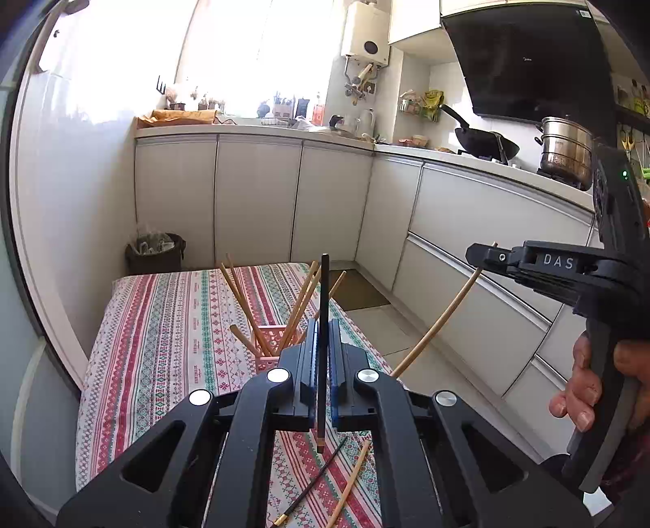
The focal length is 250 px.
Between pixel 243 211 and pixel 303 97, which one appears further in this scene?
pixel 303 97

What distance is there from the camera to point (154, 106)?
90.4cm

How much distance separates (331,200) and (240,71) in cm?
117.4

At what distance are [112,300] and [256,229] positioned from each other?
2.624ft

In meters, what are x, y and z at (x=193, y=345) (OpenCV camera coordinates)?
(-0.256, 0.155, 0.426)

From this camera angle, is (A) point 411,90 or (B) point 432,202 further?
(A) point 411,90

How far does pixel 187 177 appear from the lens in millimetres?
933

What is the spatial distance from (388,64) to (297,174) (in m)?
1.18

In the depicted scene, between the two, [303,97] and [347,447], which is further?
[303,97]

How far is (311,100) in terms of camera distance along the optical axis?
1489mm

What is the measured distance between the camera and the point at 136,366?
333 mm

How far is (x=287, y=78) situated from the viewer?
4.591 ft

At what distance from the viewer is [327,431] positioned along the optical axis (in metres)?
0.32

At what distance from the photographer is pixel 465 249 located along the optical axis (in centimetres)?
77.9

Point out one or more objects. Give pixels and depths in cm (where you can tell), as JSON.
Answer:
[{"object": "counter", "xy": [254, 131], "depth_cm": 95.2}, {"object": "black chopstick", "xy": [324, 309]}, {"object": "pink holder", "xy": [273, 342], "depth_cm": 39.2}]

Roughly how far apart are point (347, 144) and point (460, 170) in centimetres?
60.5

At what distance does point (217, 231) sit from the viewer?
3.608ft

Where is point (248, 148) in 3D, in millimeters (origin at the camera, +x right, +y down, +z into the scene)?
(-336, -521, 987)
